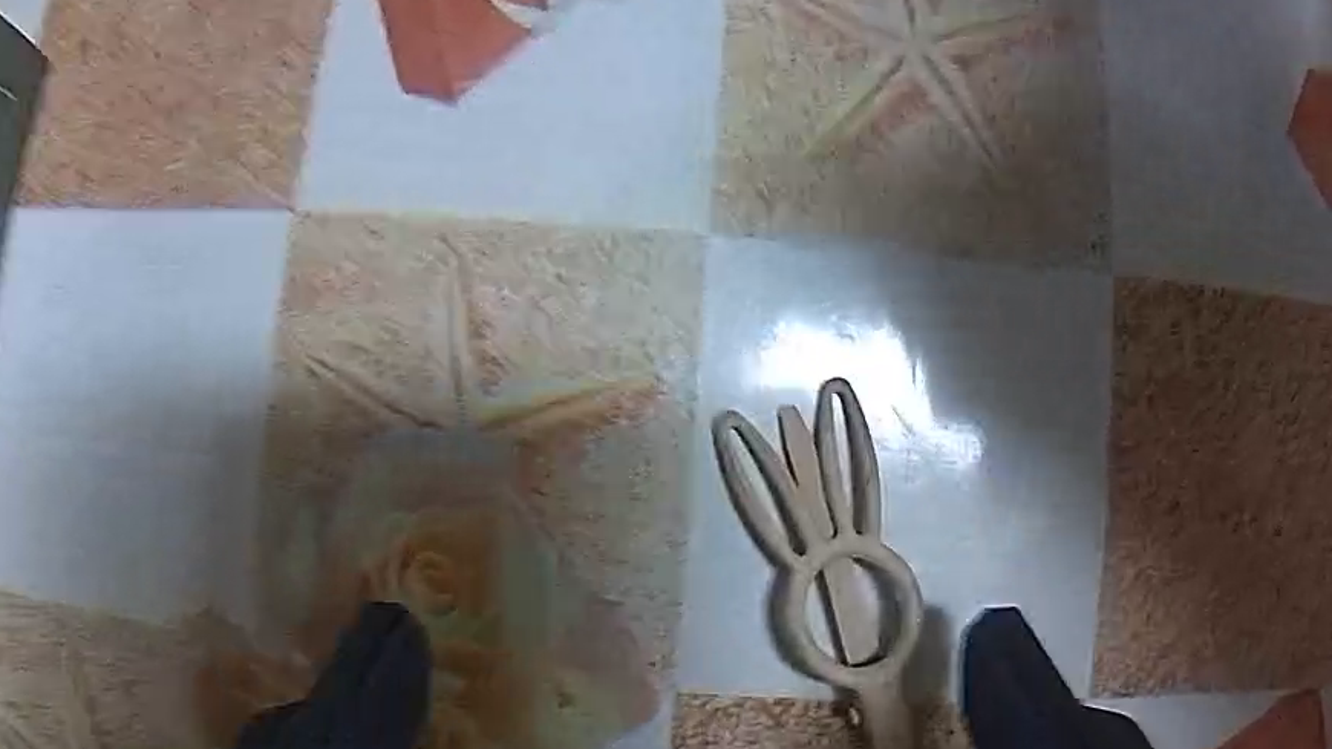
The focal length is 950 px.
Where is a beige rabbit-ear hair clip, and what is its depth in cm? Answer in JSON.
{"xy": [810, 504], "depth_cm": 13.3}
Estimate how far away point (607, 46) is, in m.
0.14
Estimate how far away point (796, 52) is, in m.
0.14
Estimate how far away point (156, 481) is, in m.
0.13
